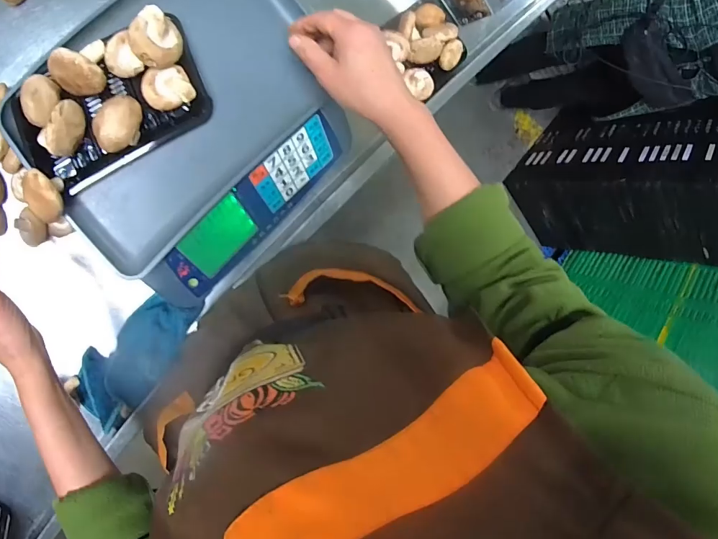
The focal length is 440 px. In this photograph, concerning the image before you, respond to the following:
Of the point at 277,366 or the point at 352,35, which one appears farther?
the point at 352,35

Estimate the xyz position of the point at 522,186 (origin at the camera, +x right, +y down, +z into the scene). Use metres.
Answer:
(0.664, -0.332, 1.691)

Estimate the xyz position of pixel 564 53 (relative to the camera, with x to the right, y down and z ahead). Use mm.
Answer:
(581, -616, 1055)

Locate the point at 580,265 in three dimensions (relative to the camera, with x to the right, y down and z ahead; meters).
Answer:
(0.897, -0.001, 1.638)

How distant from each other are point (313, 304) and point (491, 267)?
163 mm

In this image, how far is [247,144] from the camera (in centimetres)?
42.9

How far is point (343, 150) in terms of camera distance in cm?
57.9

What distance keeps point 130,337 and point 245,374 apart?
348mm

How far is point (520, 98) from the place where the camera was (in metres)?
1.62

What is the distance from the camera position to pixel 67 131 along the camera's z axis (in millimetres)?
321

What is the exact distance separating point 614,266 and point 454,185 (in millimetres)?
1456

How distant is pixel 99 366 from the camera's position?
0.49 m

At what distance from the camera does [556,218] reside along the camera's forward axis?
1661 mm

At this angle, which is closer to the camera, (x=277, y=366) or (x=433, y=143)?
(x=277, y=366)

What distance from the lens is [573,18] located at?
103.1 cm

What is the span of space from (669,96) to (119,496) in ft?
4.52

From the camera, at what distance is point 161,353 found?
1.681 ft

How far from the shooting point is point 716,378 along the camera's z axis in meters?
0.99

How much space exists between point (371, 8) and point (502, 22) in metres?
0.25

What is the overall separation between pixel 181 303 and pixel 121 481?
0.24 m
